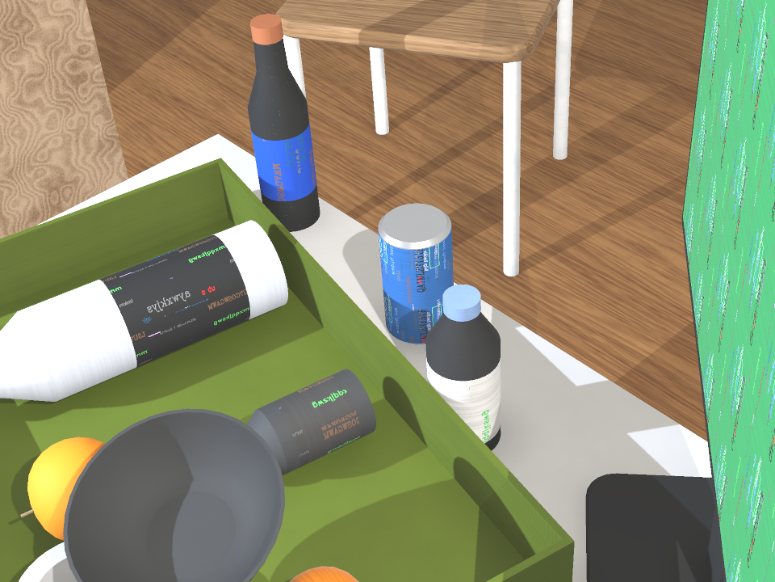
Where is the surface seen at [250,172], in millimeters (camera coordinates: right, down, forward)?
(-155, -134, 1387)

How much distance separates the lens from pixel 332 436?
1.01 m

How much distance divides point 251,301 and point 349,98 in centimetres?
160.3

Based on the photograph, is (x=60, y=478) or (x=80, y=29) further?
(x=80, y=29)

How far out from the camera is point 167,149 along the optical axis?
2.57 metres

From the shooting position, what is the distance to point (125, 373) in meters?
1.14

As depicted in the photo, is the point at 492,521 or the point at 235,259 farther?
the point at 235,259

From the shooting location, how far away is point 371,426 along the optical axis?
103.5cm

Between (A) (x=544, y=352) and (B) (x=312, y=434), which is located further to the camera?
(A) (x=544, y=352)

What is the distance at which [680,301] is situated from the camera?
2.11 m

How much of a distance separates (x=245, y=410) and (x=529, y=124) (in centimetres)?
159.2

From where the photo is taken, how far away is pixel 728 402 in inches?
30.77

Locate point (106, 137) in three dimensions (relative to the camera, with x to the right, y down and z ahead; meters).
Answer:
(-0.392, -0.214, 1.706)

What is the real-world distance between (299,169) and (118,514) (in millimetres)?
458

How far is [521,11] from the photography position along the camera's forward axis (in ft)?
6.47

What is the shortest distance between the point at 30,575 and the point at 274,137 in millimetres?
503

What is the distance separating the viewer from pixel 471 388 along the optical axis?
984 mm
